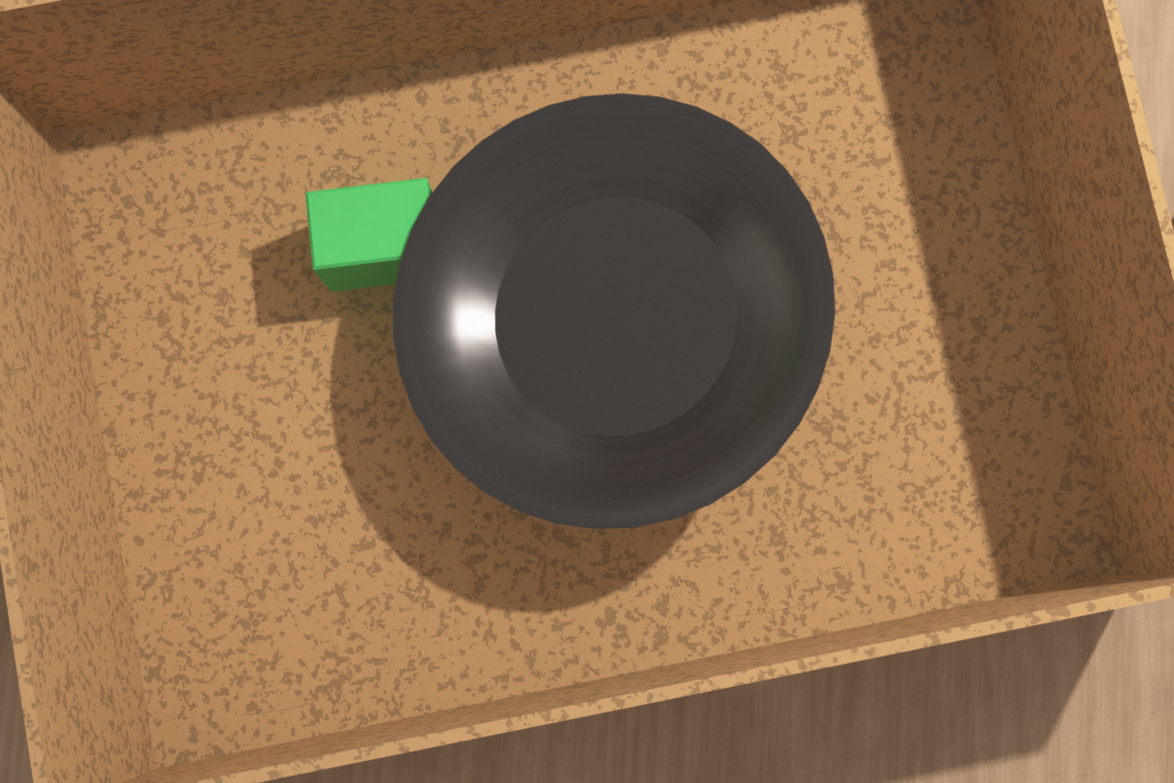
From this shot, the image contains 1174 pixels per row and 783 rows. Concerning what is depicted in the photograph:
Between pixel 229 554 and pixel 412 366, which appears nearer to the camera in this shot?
pixel 412 366

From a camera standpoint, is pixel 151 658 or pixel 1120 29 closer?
pixel 1120 29

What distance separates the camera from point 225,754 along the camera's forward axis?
590mm

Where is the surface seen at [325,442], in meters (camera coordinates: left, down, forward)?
(0.101, 0.020, 0.605)

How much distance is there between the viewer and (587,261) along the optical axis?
57.2 centimetres

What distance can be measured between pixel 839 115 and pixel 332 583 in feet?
0.886

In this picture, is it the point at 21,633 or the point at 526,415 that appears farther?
the point at 526,415

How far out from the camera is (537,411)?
1.853 feet

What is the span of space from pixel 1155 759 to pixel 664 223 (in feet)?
0.902

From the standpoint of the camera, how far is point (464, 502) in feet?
1.976

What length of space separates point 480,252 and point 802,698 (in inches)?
8.19

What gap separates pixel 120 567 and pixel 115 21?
20.3cm

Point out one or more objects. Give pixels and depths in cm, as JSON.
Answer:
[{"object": "plate", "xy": [614, 311], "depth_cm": 56.7}]

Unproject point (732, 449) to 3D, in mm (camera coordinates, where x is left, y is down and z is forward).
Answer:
(-50, 20, 541)

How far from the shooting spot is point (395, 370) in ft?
1.998

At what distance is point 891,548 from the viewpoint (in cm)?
60.0

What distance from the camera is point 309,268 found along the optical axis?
24.18 inches

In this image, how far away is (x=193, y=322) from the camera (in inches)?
24.07
